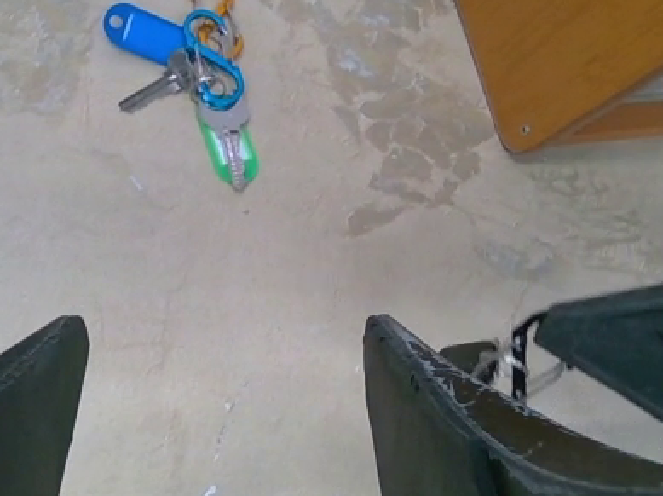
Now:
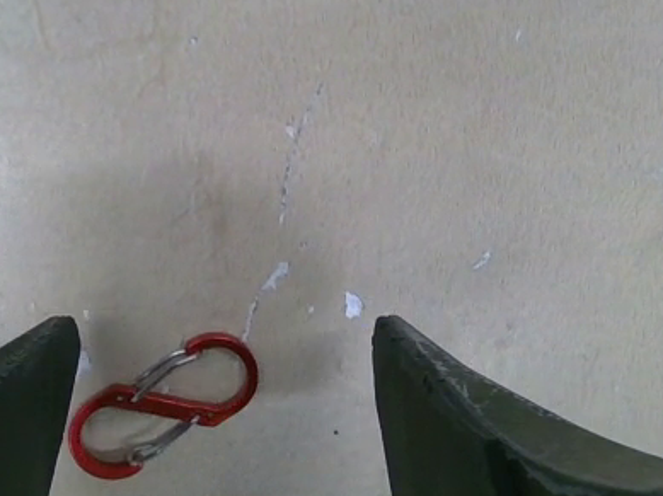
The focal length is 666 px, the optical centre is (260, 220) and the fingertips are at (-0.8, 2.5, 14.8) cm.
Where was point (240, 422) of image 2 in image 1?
out of view
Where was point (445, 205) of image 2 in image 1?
[312, 463]
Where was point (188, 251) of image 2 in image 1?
[158, 470]
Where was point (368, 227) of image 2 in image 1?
[266, 471]
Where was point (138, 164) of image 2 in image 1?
[139, 412]
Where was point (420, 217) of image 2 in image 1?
[297, 468]
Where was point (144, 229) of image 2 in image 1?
[134, 452]
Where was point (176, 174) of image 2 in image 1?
[159, 422]
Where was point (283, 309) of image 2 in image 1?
out of view
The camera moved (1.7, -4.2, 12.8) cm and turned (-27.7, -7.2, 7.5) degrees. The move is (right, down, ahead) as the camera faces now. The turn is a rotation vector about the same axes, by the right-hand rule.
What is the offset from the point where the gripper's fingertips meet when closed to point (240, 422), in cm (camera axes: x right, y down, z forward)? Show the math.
Match in image 1: out of view, so can't triangulate
Estimated depth ~ 17.3 cm
Right of the camera = (x - centre x) * depth / focal length = (240 - 260) * 17.3 / 666 = -0.5 cm
Down from the camera = (y - centre y) * depth / focal length = (422 - 220) * 17.3 / 666 = 5.2 cm
Offset = (right, down, depth) - fingertips = (-0.5, 5.2, 17.3) - (-0.8, 2.5, 14.8) = (0.3, 2.7, 2.5) cm
Between the fingers? no
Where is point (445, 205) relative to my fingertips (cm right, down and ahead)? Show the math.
Match in image 1: (312, 463)
Lens distortion: small
Corrected for the turn = (312, 463) rotated by (27.7, 7.2, -7.5) degrees = (404, 118)
Disparity in y = 118 - 205 = -87 px
Pixels from centre = 118 - 220 = -102 px
Depth = (focal length * move down - pixels from centre * move ahead) / disparity = (666 * (-4.2) - (-102) * 12.8) / (-87) = (-2797.2 - (-1305.6)) / (-87) = -1491.6 / (-87) = 17.1 cm
Right of the camera = (x - centre x) * depth / focal length = (445 - 260) * 17.1 / 666 = 4.8 cm
Down from the camera = (y - centre y) * depth / focal length = (205 - 220) * 17.1 / 666 = -0.4 cm
Offset = (right, down, depth) - fingertips = (4.8, -0.4, 17.1) - (-0.8, 2.5, 14.8) = (5.6, -2.9, 2.3) cm
Between the fingers? no
